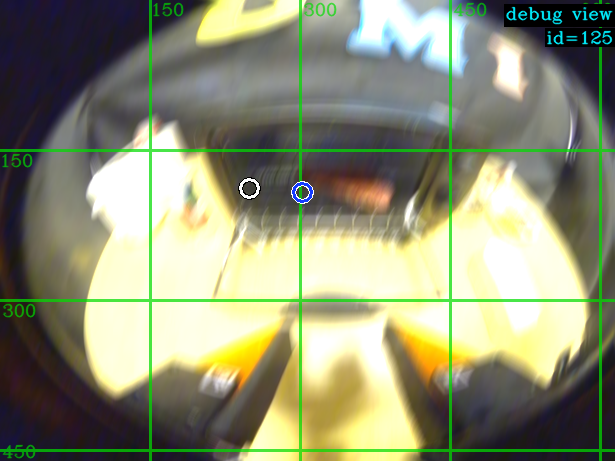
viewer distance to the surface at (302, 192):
0.320m.
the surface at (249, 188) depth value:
0.304m.
